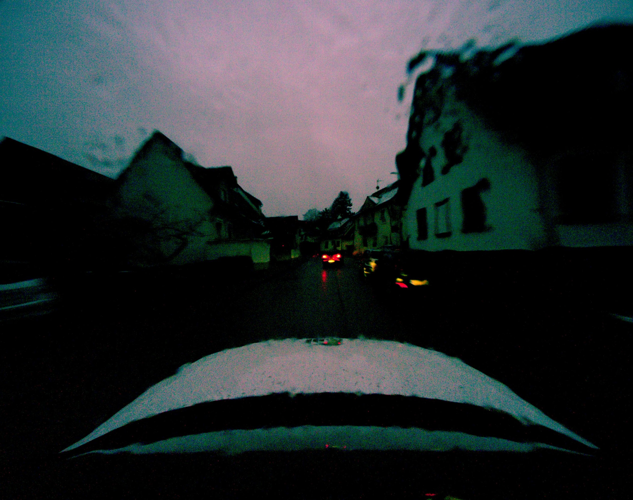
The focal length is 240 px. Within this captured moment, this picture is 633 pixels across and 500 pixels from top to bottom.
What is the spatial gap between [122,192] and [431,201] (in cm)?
1962

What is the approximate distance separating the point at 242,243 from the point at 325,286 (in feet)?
26.6

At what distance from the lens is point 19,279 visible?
4090mm

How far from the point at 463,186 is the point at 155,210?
18.2 meters

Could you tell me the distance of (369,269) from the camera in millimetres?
12001

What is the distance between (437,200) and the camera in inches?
442

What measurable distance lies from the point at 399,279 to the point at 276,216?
25254mm

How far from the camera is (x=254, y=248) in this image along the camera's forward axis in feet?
52.8

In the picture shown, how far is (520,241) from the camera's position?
656 cm

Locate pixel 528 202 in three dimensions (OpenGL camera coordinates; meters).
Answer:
(5.51, 1.20, -6.28)

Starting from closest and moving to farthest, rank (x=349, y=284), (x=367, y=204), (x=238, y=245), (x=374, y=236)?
(x=349, y=284) → (x=238, y=245) → (x=374, y=236) → (x=367, y=204)

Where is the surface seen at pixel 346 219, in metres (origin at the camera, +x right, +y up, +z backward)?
(6.25, 7.04, -57.18)

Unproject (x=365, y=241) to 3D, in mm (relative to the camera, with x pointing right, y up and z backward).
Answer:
(6977, 1111, -37287)

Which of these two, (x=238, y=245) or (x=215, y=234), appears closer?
(x=238, y=245)

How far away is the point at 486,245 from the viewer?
801 cm

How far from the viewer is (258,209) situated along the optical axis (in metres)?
34.1

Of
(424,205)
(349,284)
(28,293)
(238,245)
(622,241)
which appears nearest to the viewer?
(28,293)

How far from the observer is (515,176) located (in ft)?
21.8

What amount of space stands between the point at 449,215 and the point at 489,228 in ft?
8.14

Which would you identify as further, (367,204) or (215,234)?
(367,204)

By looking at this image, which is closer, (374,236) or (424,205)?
(424,205)

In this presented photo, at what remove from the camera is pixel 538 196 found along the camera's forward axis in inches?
247

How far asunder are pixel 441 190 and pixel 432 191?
0.97 meters
